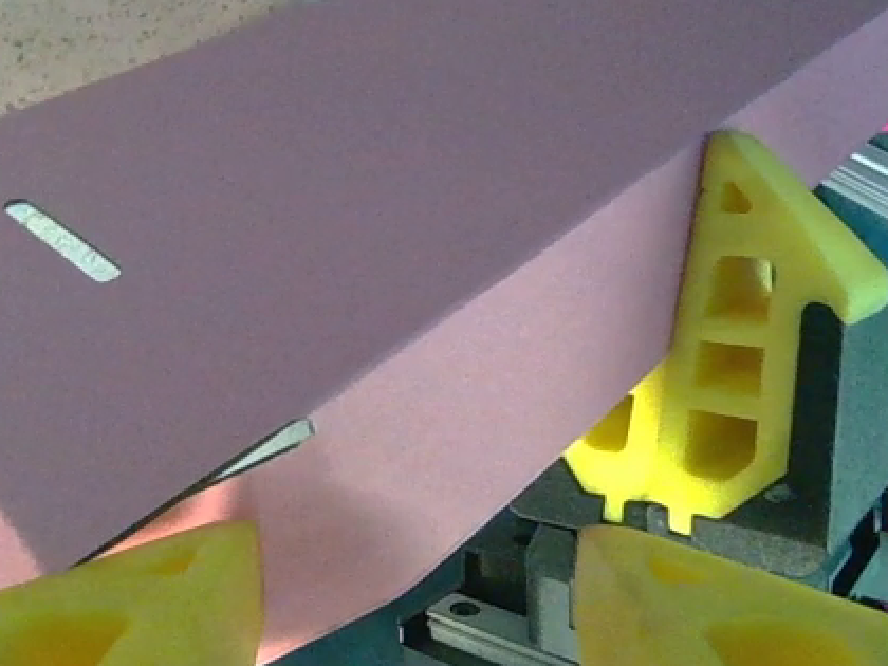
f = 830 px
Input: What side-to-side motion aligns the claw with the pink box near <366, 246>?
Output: Left 0.008 m
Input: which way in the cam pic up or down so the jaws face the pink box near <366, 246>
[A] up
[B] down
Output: [A]
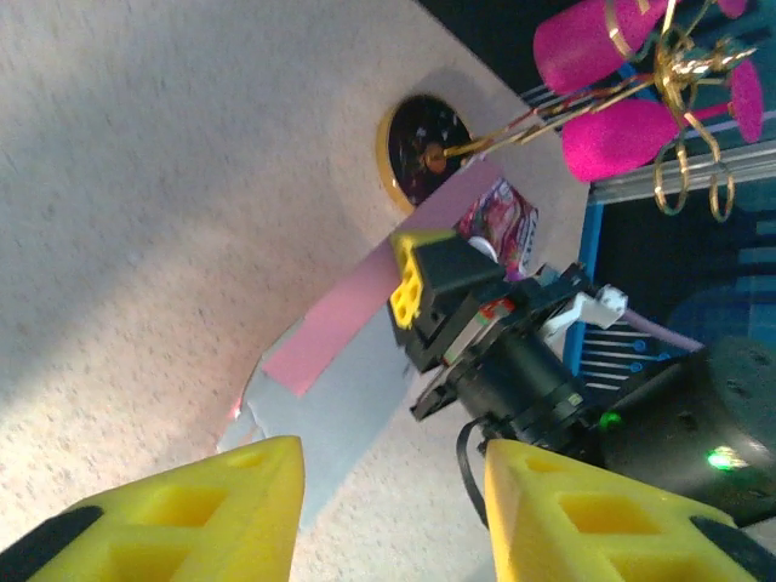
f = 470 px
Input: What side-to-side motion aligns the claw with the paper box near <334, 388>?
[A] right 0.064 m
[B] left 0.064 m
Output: [B]
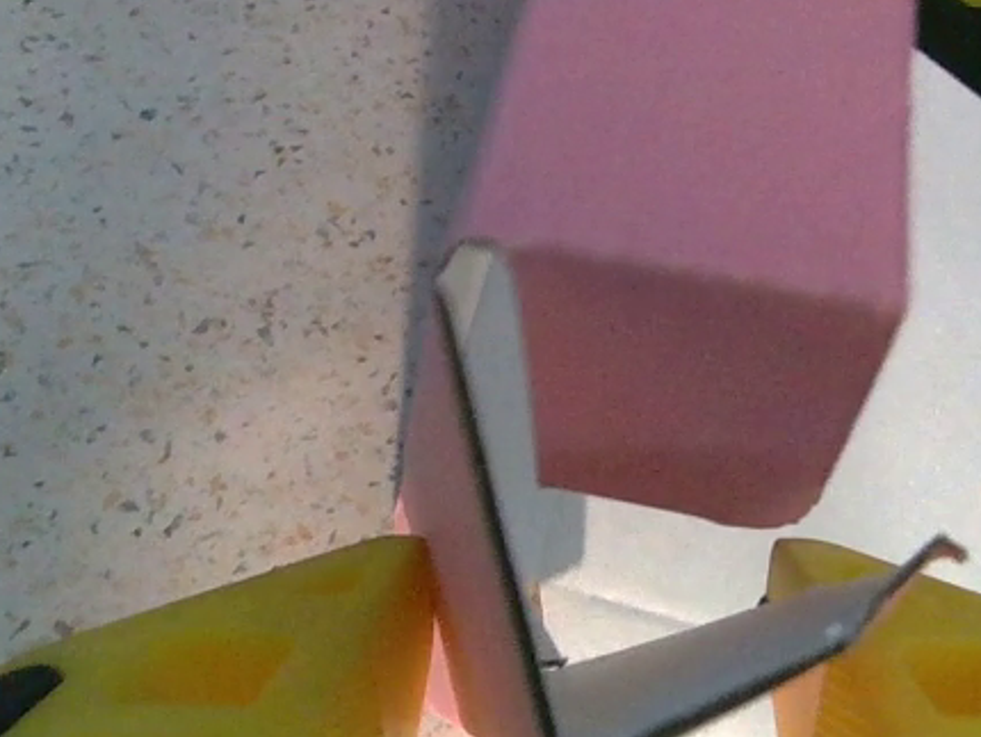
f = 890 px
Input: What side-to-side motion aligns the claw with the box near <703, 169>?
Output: Right 0.007 m
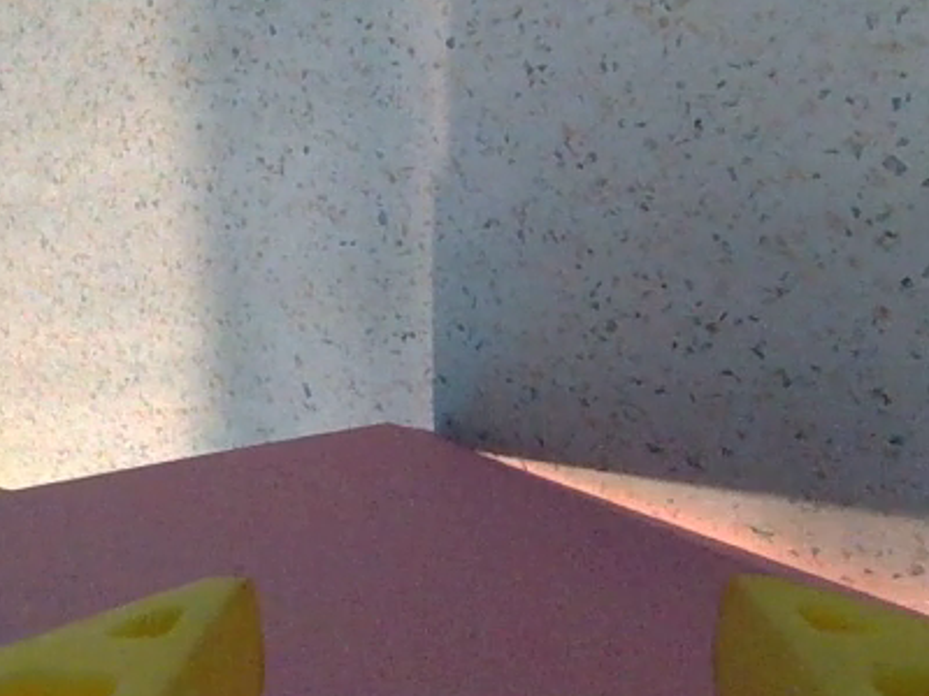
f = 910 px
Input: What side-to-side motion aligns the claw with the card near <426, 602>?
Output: Left 0.011 m
